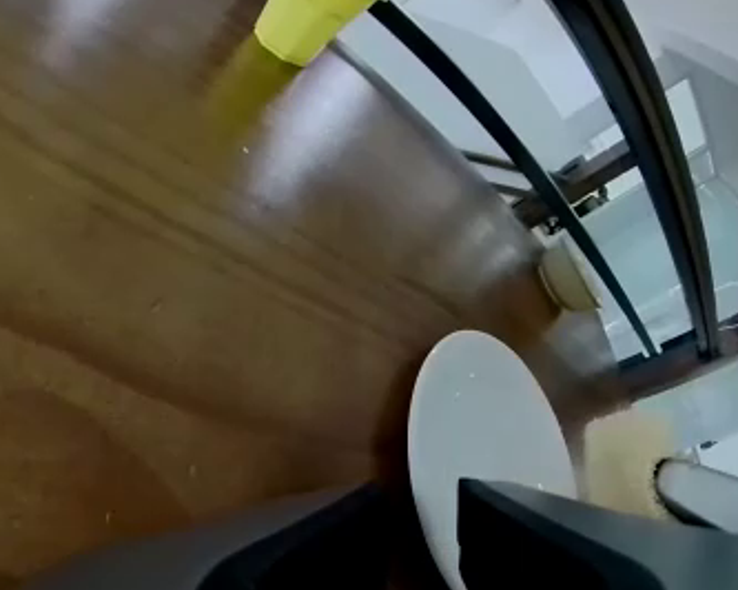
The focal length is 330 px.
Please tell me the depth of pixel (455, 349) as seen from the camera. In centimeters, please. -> The depth is 17.1 centimeters.
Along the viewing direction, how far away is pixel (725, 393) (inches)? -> About 77.3 inches from the camera.
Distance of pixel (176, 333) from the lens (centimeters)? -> Somewhere near 9.7 centimeters.
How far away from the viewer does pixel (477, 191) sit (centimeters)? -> Around 38.0 centimeters.
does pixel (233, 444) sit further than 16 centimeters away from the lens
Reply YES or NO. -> NO
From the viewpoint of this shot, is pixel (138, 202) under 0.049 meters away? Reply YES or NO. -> NO
